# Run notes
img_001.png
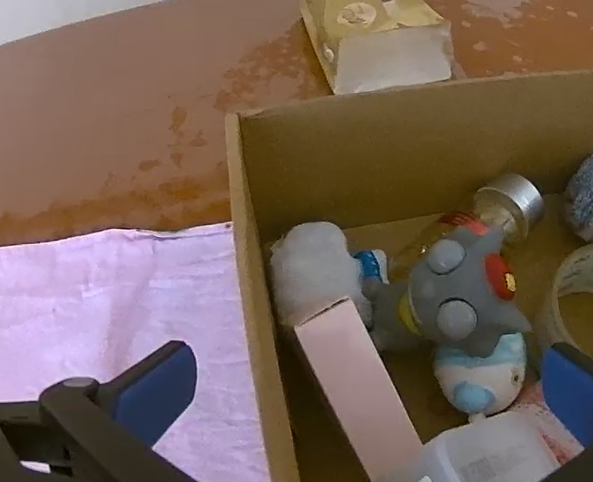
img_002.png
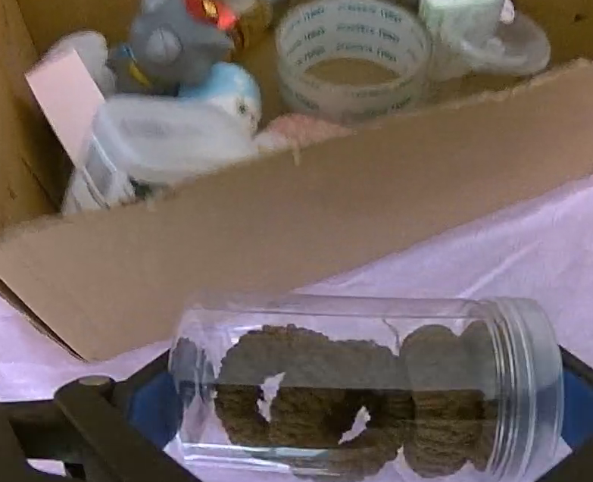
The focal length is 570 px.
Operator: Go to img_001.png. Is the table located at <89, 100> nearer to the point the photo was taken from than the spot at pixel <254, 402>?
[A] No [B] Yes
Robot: A
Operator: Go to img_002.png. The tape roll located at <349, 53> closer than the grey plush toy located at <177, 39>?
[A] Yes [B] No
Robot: B
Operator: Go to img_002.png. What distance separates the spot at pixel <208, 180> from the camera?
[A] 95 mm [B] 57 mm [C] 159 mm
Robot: C
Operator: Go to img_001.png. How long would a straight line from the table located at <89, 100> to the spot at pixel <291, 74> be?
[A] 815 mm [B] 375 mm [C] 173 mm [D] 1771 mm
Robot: C
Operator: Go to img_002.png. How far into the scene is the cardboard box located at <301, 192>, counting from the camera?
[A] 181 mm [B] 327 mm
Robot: A
